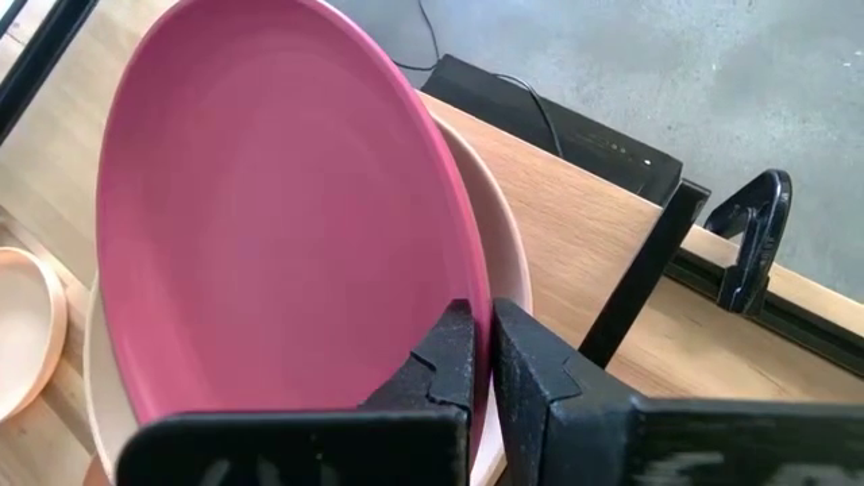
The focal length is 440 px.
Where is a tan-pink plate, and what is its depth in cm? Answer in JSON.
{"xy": [31, 289], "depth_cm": 47.3}
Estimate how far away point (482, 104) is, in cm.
76.3
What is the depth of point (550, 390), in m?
0.06
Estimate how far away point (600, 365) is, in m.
0.15
